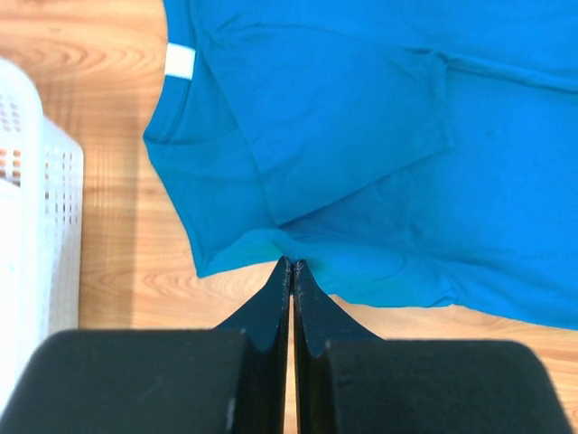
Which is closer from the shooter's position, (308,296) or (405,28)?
(308,296)

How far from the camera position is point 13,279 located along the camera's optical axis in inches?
12.42

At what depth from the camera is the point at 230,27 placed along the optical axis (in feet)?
1.006

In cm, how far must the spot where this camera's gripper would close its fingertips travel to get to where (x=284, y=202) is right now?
16.6

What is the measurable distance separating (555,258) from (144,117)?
38.7cm

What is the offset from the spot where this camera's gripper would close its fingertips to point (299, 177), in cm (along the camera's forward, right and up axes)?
(16.1, 0.5, 5.7)

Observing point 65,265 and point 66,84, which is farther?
point 66,84

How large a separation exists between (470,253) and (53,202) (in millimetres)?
340

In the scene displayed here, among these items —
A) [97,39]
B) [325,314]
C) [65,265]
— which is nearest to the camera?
[325,314]

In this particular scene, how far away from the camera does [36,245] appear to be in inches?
8.75

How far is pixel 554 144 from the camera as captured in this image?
300mm

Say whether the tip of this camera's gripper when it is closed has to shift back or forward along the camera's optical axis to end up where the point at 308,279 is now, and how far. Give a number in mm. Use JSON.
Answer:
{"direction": "back", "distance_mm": 33}

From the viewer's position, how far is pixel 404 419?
0.029m

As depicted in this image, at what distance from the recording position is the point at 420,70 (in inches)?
11.83

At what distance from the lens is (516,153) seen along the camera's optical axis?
0.302 m

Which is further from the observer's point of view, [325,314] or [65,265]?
[65,265]

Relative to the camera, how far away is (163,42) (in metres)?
0.316

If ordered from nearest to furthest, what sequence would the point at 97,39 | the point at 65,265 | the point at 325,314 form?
the point at 325,314
the point at 65,265
the point at 97,39

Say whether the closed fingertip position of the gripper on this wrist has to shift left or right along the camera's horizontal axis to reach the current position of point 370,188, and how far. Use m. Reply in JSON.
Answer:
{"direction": "right", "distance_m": 0.067}

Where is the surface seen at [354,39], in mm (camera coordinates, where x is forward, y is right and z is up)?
(304, 51, 156)

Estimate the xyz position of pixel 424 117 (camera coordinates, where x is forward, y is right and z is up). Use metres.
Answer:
(0.303, 0.111, 0.089)

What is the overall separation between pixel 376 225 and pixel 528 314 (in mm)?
154

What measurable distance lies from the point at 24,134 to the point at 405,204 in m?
0.285

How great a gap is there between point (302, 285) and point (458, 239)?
24.3 cm

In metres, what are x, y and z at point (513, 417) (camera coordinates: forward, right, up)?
(0.029, 0.018, -0.016)

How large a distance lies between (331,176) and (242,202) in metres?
0.082

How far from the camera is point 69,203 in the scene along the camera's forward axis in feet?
0.946
